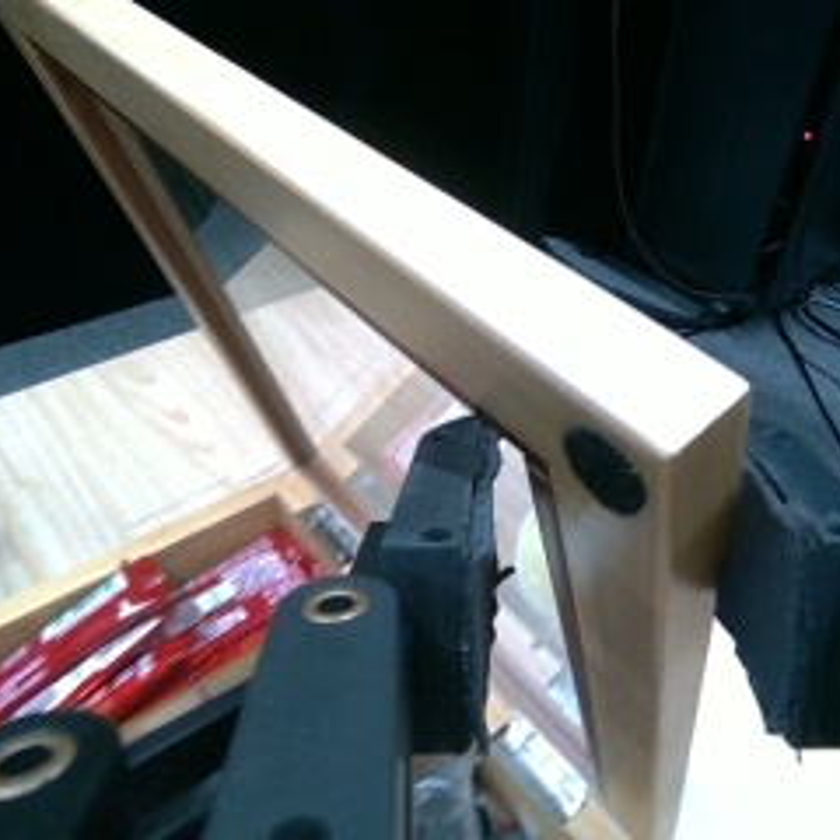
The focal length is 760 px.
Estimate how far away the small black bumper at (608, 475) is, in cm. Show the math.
Physical size ≈ 1.1 cm
Edge pixels: (567, 434), (643, 510)
Size in the image = √((643 - 567)² + (510 - 434)²) = 107 px
Distance = focal length · physical size / size in the image = 760 · 1.1 / 107 = 7.8 cm
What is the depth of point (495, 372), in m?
0.083
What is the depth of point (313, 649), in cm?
6.2
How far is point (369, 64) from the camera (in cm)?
131.3
